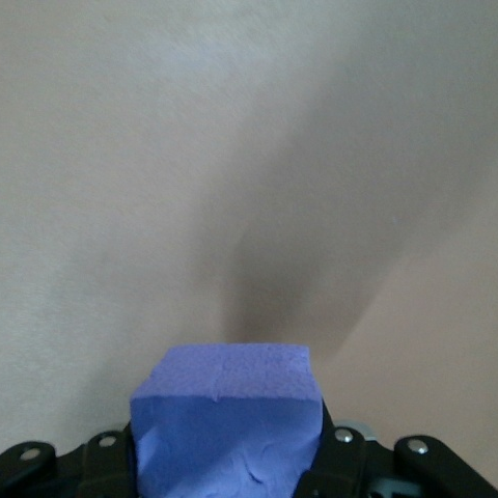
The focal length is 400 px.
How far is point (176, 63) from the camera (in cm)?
19.1
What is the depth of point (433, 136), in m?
0.214
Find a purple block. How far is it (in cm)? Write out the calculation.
Location: (226, 415)
Endpoints: (131, 421), (322, 421)
Span in the image = 322 - 131 = 191 px
True span ≈ 5.5 cm
Depth = focal length · true span / span in the image = 400 · 5.5 / 191 = 11.5 cm
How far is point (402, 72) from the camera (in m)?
0.205
